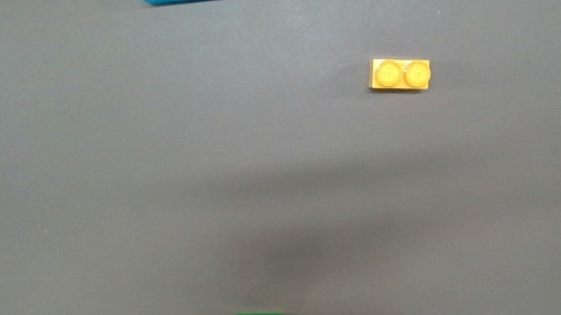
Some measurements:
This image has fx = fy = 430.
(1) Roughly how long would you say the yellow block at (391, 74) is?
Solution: roughly 6.3 centimeters
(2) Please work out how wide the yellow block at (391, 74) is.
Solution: roughly 2.9 centimeters
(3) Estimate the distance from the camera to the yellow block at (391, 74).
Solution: roughly 45.8 centimeters
